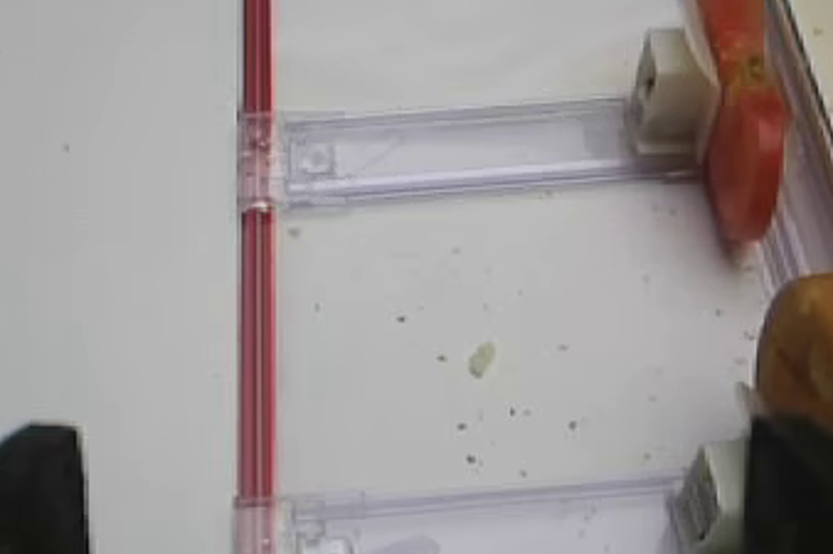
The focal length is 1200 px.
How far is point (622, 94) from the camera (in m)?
0.423
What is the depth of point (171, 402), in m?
0.362
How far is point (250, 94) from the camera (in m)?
0.428
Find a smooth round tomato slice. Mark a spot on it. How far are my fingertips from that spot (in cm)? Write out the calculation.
Where the fingertips would meet: at (416, 504), depth ≈ 12.1 cm
Smooth round tomato slice: at (745, 146), depth ≈ 35.2 cm
Ahead = object depth - fingertip depth = 35.2 - 12.1 = 23.1 cm
Right of the fingertips ≈ 9.8 cm
Down from the fingertips ≈ -5.1 cm
Straight-line distance = √(ahead² + right² + down²) = √(23.1² + 9.8² + (-5.1)²) = 25.6 cm
